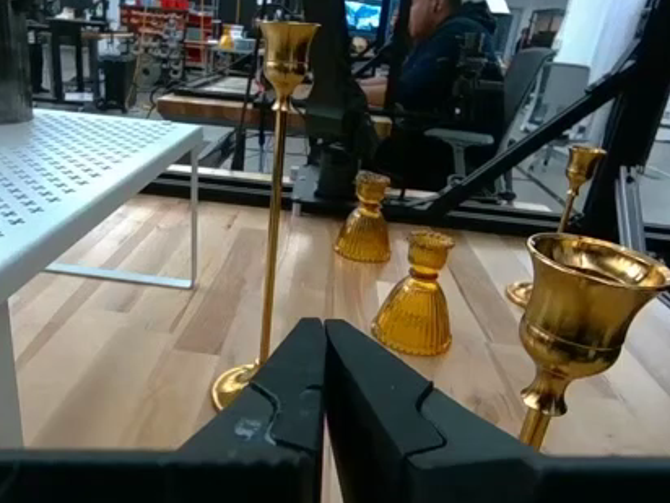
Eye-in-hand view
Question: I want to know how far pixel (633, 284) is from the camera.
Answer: 13.3 centimetres

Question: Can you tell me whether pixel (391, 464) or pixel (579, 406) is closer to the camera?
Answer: Pixel (391, 464)

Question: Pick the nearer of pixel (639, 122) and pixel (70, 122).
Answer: Pixel (70, 122)

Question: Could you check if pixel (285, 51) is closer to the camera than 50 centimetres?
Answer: Yes

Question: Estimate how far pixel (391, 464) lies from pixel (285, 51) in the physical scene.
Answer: 24.3 centimetres

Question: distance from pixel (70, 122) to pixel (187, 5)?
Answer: 338.5 centimetres

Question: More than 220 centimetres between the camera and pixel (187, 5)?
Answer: Yes

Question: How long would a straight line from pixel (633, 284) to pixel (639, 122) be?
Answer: 69.2 centimetres

